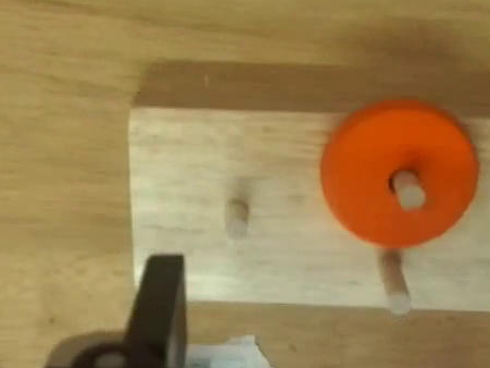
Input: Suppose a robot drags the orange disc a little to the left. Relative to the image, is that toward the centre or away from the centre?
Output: toward the centre
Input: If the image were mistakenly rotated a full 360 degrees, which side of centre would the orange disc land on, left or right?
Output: right
